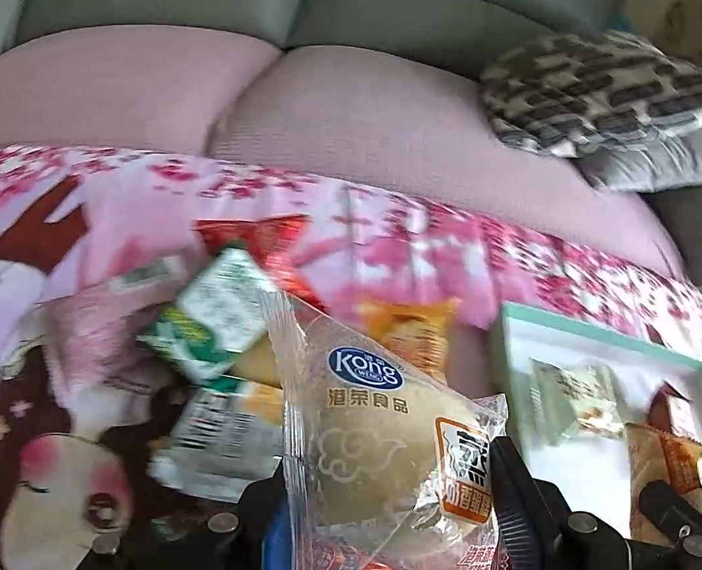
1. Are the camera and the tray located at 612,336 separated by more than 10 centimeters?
Yes.
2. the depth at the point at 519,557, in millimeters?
70 millimeters.
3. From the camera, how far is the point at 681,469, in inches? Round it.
5 inches.
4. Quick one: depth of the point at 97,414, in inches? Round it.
7 inches.
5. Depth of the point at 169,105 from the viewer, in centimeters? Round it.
45 centimeters.
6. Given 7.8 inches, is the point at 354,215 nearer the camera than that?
No.
